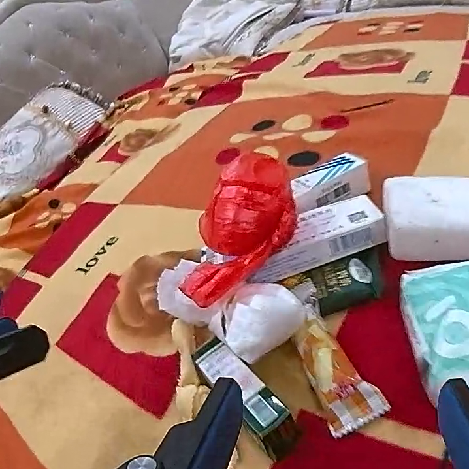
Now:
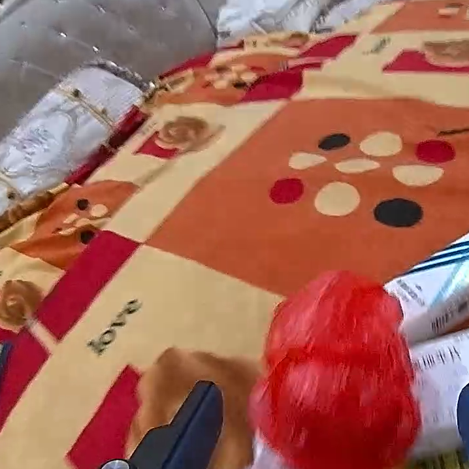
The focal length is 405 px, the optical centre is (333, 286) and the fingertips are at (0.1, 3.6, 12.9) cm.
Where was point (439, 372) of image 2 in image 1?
[317, 219]
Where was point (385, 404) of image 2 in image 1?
[274, 206]
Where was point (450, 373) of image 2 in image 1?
[324, 218]
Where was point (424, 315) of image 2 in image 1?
[309, 192]
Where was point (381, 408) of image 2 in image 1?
[271, 207]
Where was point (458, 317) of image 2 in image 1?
[334, 198]
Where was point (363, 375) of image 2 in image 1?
[262, 193]
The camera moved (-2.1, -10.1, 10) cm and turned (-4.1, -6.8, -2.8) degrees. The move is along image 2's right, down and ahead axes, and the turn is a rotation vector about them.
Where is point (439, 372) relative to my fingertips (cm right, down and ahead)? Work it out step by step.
Same point in image 1: (317, 219)
Lens distortion: small
Corrected for the turn = (317, 219) rotated by (4.1, 6.8, 2.8) degrees = (369, 189)
Parallax in y = 189 - 372 = -183 px
Pixels from centre = 189 - 286 = -97 px
Depth = (focal length * move down - pixels from centre * move ahead) / parallax = (405 * (-10.1) - (-97) * 10) / (-183) = (-4090.5 - (-970)) / (-183) = -3120.5 / (-183) = 17.1 cm
Right of the camera ≈ 4.6 cm
Down from the camera ≈ 3.8 cm
Offset = (right, down, depth) - fingertips = (4.6, 3.8, 17.1) - (0.1, 3.6, 12.9) = (4.5, 0.2, 4.2) cm
Would the fingertips close on that exact spot? no
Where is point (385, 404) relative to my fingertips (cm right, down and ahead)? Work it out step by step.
Same point in image 1: (274, 206)
Lens distortion: small
Corrected for the turn = (274, 206) rotated by (4.1, 6.8, 2.8) degrees = (327, 175)
Parallax in y = 175 - 404 = -229 px
Pixels from centre = 175 - 286 = -111 px
Depth = (focal length * move down - pixels from centre * move ahead) / parallax = (405 * (-10.1) - (-111) * 10) / (-229) = (-4090.5 - (-1110)) / (-229) = -2980.5 / (-229) = 13.0 cm
Right of the camera = (x - centre x) * depth / focal length = (385 - 333) * 13.0 / 405 = 1.7 cm
Down from the camera = (y - centre y) * depth / focal length = (404 - 286) * 13.0 / 405 = 3.8 cm
Offset = (right, down, depth) - fingertips = (1.7, 3.8, 13.0) - (0.1, 3.6, 12.9) = (1.6, 0.2, 0.1) cm
Would the fingertips close on that exact spot? yes
